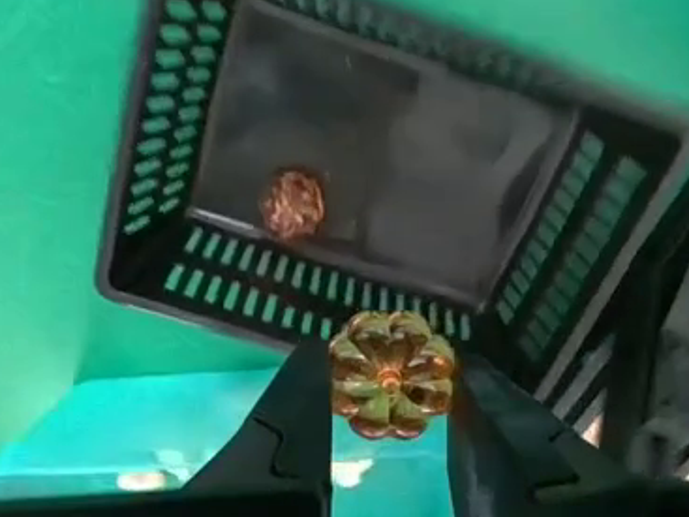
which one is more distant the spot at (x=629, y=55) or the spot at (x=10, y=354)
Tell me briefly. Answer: The spot at (x=10, y=354) lies farther out.
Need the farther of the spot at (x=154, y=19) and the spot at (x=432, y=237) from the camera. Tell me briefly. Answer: My answer is the spot at (x=432, y=237).
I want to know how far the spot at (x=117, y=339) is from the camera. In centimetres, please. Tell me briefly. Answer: Somewhere near 27.4 cm.
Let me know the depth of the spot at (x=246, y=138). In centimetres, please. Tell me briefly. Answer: It's 22.8 cm away.
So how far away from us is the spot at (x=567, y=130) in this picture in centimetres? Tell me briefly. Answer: About 21.7 cm.
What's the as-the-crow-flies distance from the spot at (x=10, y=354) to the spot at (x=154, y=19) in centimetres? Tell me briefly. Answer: About 19.1 cm, straight-line.
